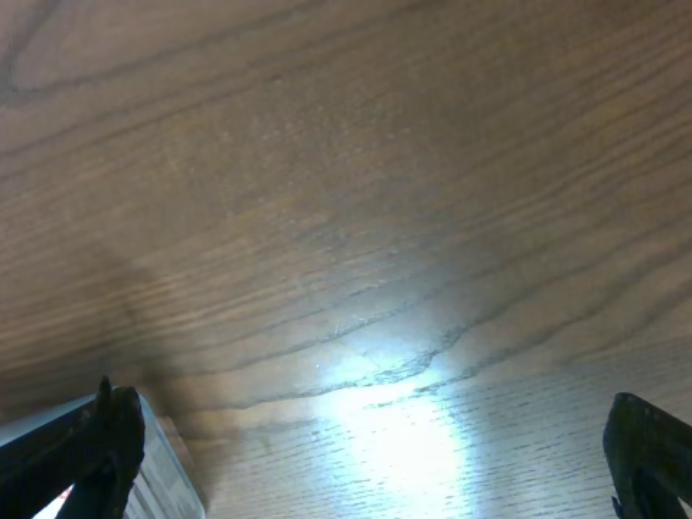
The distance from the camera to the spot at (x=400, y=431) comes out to 10.7 inches.
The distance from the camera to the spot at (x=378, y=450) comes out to 11.0 inches.
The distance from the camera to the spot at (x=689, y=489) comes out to 2.7 inches.
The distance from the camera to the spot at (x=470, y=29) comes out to 8.4 inches.
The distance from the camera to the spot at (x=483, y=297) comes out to 9.6 inches.
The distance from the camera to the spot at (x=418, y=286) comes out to 9.8 inches.
